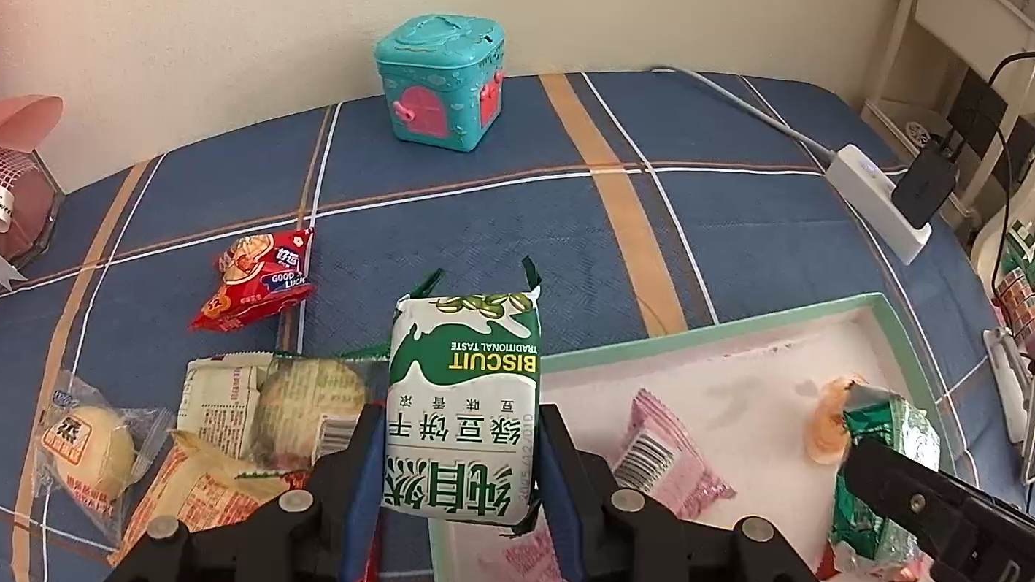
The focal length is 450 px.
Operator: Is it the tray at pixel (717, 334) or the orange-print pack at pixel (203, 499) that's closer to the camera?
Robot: The orange-print pack.
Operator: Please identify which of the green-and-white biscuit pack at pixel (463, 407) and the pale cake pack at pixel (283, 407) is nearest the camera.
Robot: The green-and-white biscuit pack.
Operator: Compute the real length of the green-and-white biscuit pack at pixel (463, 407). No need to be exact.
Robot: 6 centimetres.
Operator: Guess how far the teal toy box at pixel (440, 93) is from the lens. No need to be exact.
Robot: 28 centimetres.
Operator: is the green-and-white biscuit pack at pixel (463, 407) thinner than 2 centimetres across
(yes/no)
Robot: No.
